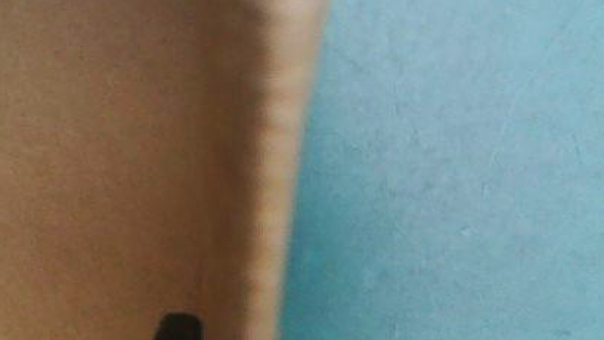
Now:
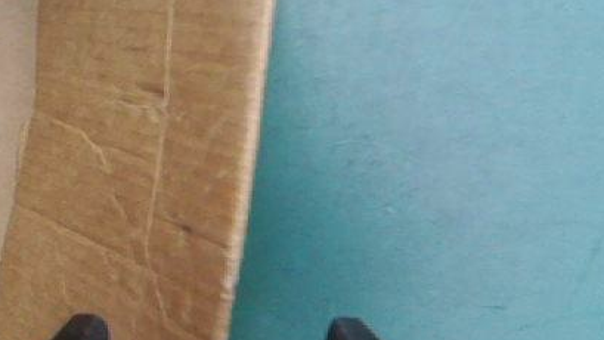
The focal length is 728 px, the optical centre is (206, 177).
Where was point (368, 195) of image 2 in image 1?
[458, 210]
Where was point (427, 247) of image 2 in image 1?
[515, 266]
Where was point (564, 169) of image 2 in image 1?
out of view
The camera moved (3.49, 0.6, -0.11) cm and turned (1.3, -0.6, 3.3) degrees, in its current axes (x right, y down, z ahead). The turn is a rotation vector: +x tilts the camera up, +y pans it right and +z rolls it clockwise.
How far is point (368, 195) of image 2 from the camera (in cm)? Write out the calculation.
Same point in image 1: (458, 210)
Lens distortion: small
Without the rotation = (458, 210) rotated by (-1.3, 0.6, -3.3) degrees = (469, 212)
Shift in x = 469 - 368 = 101 px
Pixels from centre = 469 - 206 = 263 px
Depth = (focal length * move right - pixels from centre * move ahead) / shift = (728 * 3.49 - 263 * (-0.11)) / 101 = (2540.72 - (-28.93)) / 101 = 2569.65 / 101 = 25.4 cm
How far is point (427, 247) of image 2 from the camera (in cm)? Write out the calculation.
Same point in image 1: (515, 266)
Lens distortion: small
Without the rotation = (515, 266) rotated by (-1.3, 0.6, -3.3) degrees = (530, 265)
Shift in x = 530 - 427 = 103 px
Pixels from centre = 530 - 206 = 324 px
Depth = (focal length * move right - pixels from centre * move ahead) / shift = (728 * 3.49 - 324 * (-0.11)) / 103 = (2540.72 - (-35.64)) / 103 = 2576.36 / 103 = 25.0 cm
